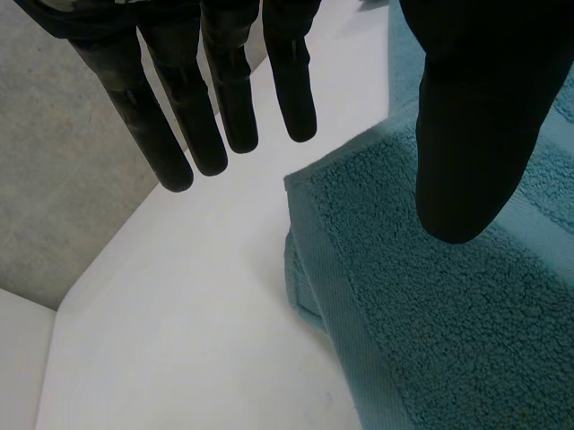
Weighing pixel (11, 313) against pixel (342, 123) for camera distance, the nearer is pixel (342, 123).
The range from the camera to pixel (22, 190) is 57 centimetres.
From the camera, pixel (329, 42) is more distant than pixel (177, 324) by 14 centimetres.
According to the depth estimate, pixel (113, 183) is 63 centimetres from the camera.
